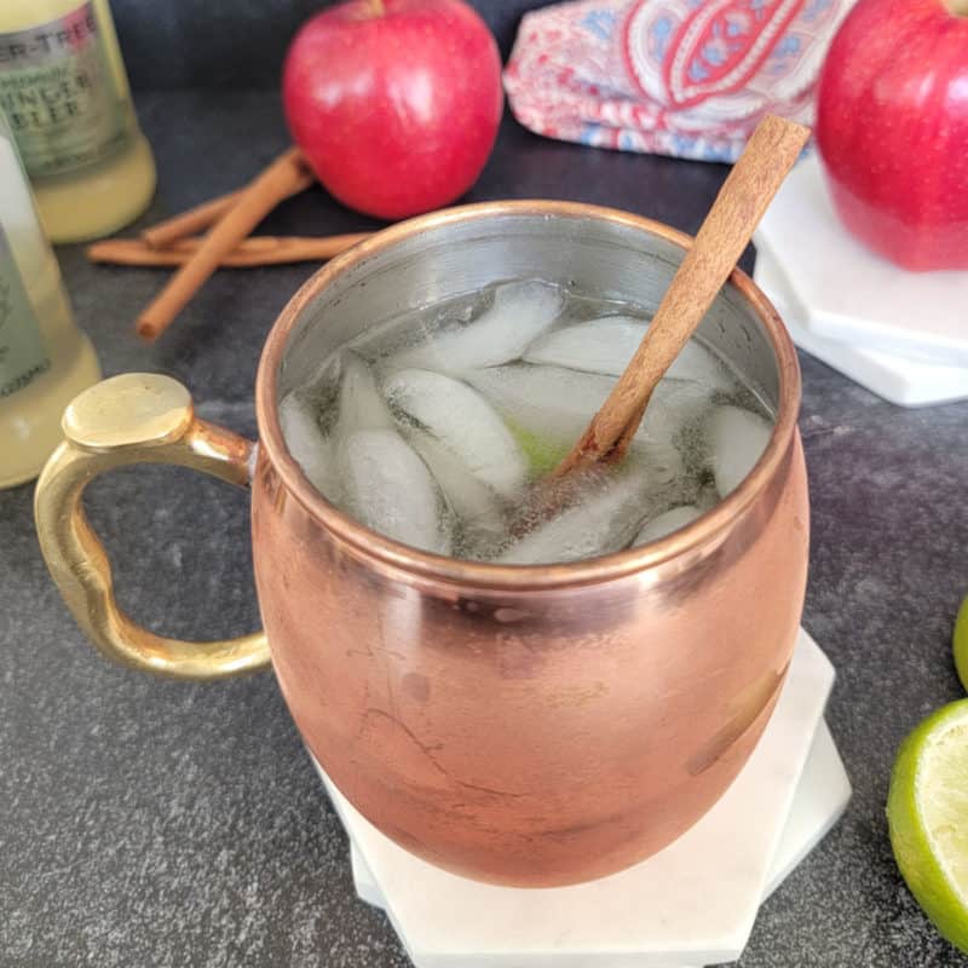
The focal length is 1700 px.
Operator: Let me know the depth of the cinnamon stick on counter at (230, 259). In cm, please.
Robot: 47.1 cm
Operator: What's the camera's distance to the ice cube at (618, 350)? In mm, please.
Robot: 317 mm
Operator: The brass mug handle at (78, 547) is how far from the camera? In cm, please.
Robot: 29.2 cm
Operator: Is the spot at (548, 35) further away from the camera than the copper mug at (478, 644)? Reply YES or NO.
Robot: YES
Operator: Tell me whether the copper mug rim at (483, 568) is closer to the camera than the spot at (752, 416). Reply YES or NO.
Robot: YES
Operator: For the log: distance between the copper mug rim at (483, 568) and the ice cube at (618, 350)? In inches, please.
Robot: 3.5 in
